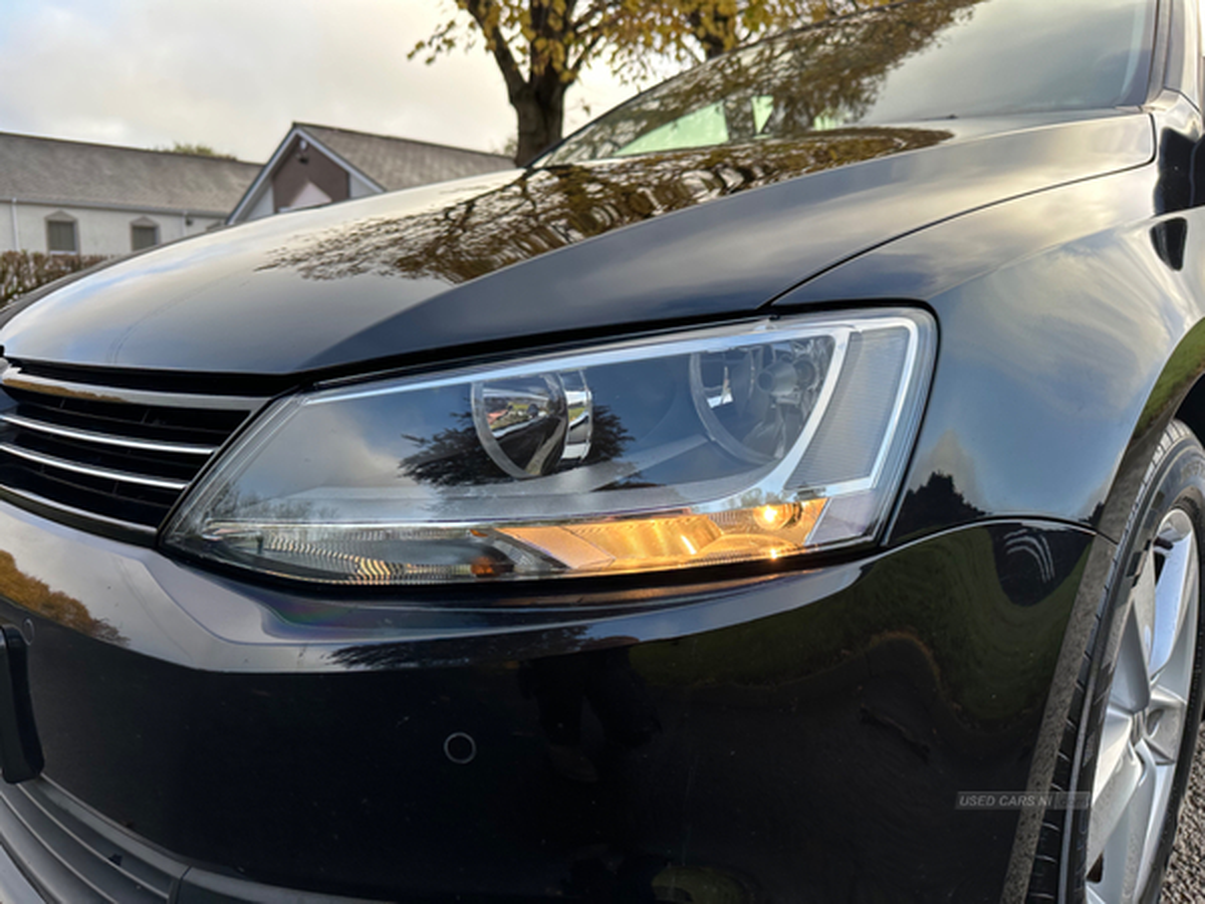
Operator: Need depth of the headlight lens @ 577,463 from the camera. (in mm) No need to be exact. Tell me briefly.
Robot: 983 millimetres from the camera.
